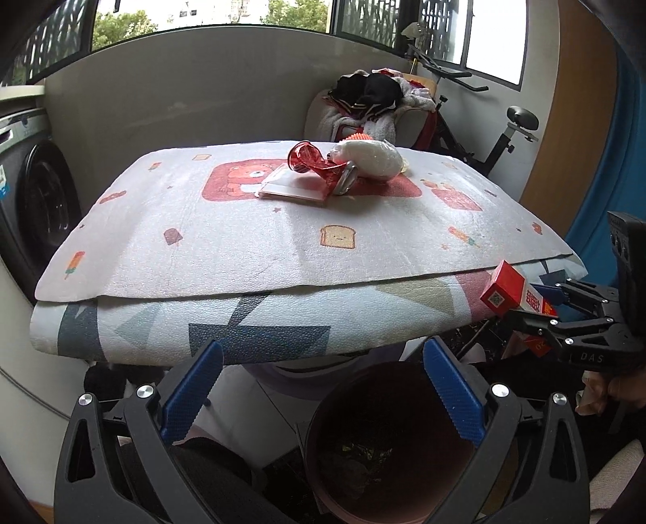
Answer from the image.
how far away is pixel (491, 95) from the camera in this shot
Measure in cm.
103.4 centimetres
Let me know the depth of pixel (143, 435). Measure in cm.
4.4 centimetres
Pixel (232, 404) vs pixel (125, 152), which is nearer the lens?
pixel (232, 404)
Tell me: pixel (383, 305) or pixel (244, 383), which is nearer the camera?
pixel (383, 305)
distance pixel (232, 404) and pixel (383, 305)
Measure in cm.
55.5 centimetres
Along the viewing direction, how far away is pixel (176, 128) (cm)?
87.0 centimetres
